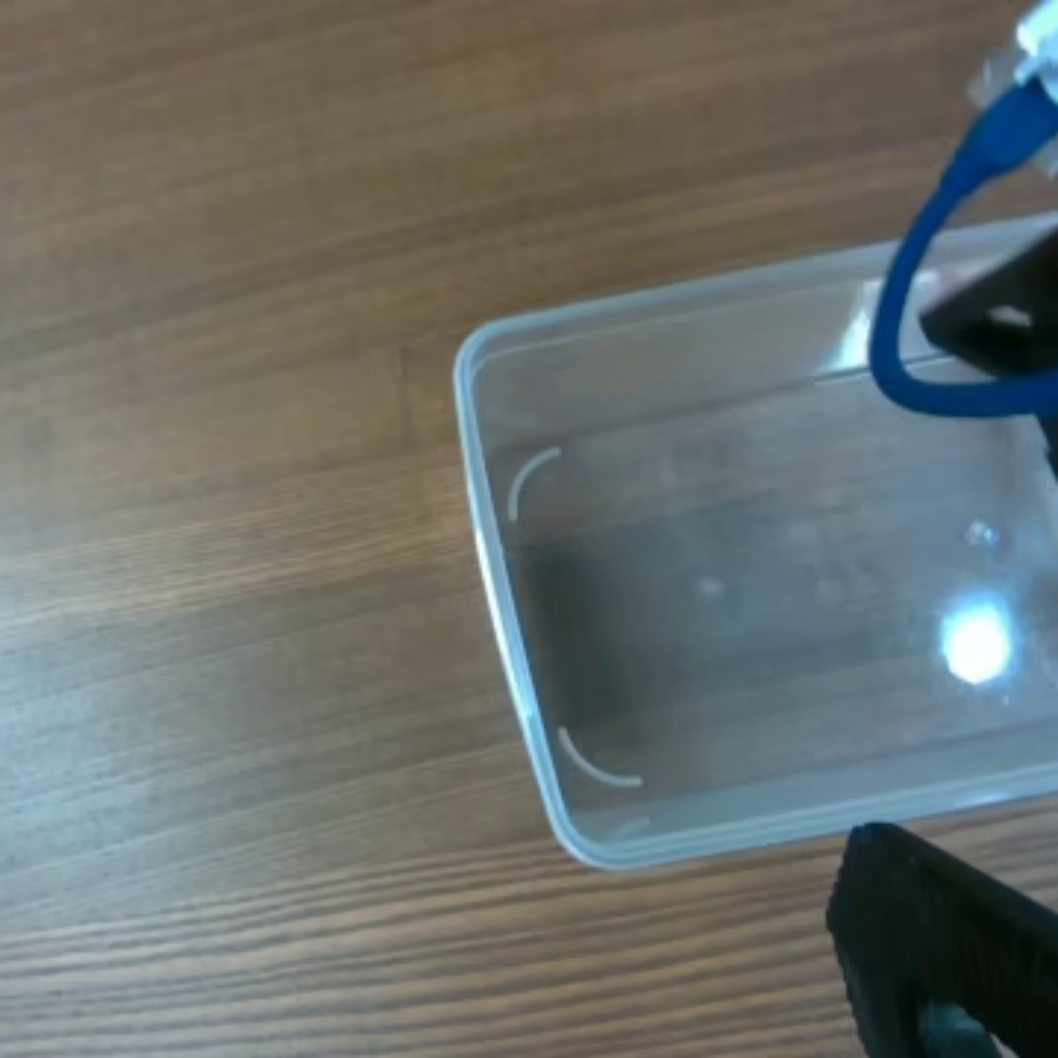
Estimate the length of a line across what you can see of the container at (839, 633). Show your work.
Real size ≈ 24.6 cm
Edge pixels: (860, 252), (962, 806)
Apparent size = √((962 - 860)² + (806 - 252)²) = 563 px
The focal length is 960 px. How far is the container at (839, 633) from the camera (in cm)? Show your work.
Depth = focal length × real size / apparent size = 960 × 24.6 / 563 = 41.9 cm
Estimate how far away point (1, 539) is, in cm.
42.8
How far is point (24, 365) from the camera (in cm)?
45.0
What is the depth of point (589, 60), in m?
0.473
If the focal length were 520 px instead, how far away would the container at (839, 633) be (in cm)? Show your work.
Depth = focal length × real size / apparent size = 520 × 24.6 / 563 = 22.7 cm
